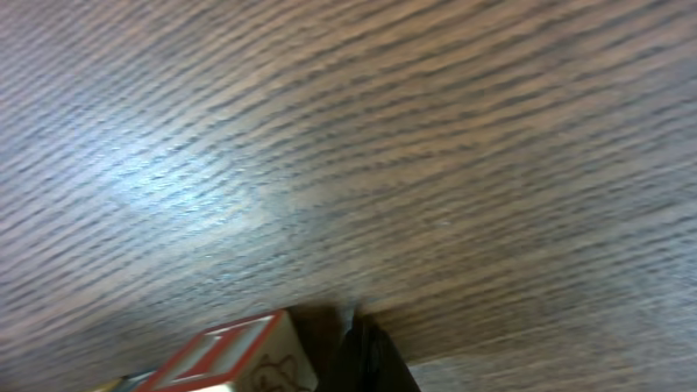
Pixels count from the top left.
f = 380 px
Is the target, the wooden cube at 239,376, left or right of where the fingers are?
left
